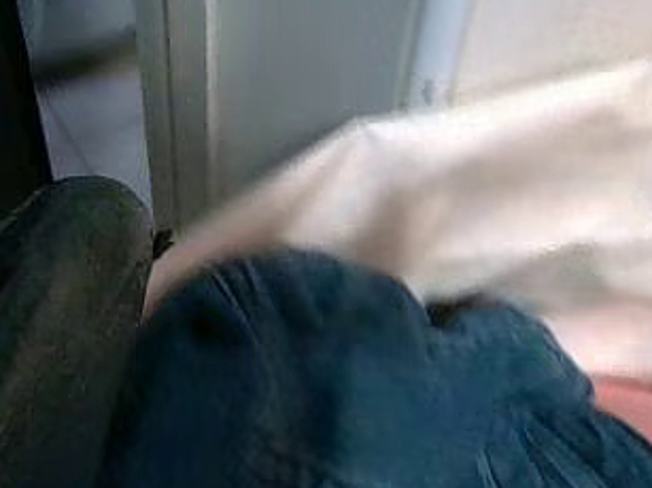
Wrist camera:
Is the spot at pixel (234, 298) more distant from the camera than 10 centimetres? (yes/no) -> Yes
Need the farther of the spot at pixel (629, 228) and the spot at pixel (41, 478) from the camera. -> The spot at pixel (629, 228)
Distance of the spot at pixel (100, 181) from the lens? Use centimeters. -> 9.5 centimetres
